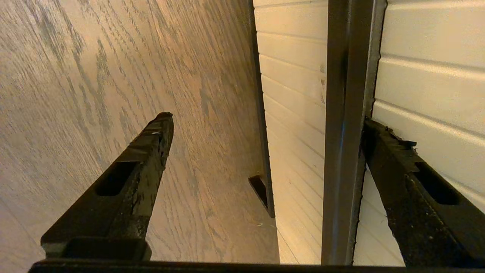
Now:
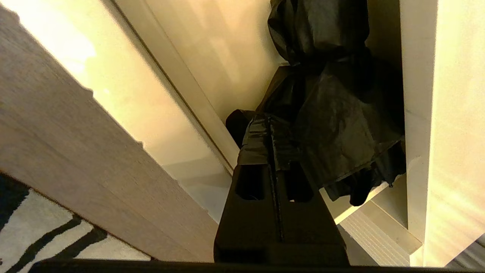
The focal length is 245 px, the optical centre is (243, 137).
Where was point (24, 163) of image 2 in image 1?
out of view
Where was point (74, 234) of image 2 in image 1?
out of view
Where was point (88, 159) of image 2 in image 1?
[30, 203]
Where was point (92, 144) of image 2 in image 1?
[44, 186]
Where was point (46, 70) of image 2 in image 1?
[23, 79]
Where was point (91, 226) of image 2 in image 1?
out of view
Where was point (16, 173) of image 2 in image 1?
out of view
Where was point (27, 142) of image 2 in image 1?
out of view
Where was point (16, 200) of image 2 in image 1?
out of view
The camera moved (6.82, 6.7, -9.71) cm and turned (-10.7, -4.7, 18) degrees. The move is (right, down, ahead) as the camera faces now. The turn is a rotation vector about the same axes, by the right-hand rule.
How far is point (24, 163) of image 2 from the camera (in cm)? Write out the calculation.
Match in image 1: out of view, so can't triangulate
Estimated depth: about 43.1 cm
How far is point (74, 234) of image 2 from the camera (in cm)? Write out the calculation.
Match in image 1: out of view, so can't triangulate
Estimated depth: about 53.1 cm
